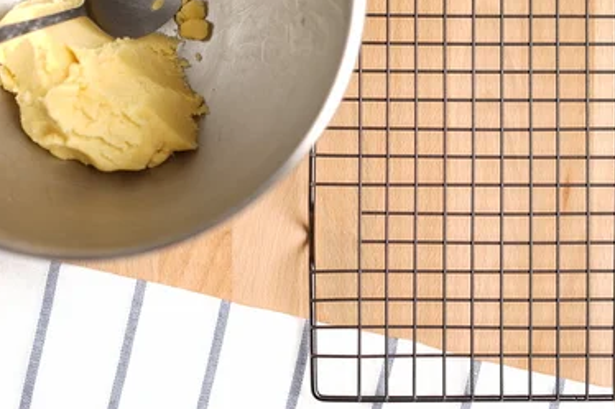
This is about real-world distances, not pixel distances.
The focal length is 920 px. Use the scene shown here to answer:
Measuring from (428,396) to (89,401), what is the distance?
29 cm

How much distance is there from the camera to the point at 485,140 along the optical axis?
0.77 meters

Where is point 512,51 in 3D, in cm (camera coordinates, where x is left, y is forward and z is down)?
(-17, 76, -13)

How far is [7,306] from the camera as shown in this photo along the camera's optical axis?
80cm

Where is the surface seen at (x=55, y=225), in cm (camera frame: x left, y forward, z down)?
(17, 61, 1)

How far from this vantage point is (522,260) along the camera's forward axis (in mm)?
771

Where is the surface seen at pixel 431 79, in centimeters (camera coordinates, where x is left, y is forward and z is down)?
(-10, 76, -10)

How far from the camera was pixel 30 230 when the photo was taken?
1.98 ft

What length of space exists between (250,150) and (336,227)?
169 mm

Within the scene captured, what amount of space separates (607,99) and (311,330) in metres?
0.31

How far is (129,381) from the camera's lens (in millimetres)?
794

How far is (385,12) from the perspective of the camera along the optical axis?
0.75 m

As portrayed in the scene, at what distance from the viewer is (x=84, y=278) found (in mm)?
791

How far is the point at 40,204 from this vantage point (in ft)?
2.07

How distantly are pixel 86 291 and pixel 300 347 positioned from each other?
189 mm

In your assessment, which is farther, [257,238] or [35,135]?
[257,238]

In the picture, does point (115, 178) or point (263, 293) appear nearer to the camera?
point (115, 178)

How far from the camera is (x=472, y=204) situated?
2.40 feet

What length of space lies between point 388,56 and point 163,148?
0.21 meters

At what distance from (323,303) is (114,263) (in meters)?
0.18
